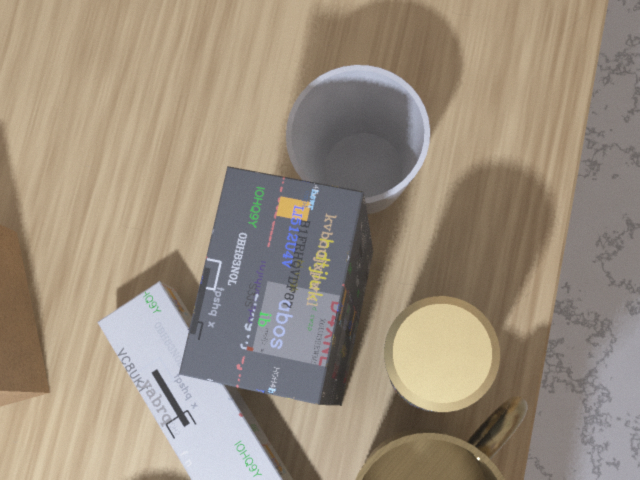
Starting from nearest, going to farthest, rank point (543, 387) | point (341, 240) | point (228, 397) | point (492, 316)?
point (341, 240), point (228, 397), point (492, 316), point (543, 387)

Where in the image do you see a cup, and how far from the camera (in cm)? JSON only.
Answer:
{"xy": [359, 133], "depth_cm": 57.4}

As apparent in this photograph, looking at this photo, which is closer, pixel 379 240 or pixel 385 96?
pixel 385 96

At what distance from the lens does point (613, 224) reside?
117.4cm

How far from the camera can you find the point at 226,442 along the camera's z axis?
0.513 metres

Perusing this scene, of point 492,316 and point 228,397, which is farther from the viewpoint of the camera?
point 492,316

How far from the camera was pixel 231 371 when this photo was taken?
39.7 centimetres

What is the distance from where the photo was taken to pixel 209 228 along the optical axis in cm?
57.6

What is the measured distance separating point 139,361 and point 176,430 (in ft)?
0.147

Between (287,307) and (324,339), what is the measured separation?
21 mm

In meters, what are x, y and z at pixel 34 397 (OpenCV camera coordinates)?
(-0.176, 0.097, 0.566)

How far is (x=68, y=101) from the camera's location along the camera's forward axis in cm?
59.9

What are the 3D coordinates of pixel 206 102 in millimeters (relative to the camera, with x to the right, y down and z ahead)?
(-73, -89, 591)

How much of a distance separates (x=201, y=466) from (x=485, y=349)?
0.615 feet

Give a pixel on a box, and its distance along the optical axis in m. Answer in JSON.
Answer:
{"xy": [281, 288], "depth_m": 0.402}

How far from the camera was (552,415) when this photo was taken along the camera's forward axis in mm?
1138

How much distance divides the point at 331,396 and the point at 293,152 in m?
0.133

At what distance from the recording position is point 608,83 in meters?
1.207

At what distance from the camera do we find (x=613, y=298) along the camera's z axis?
1157mm
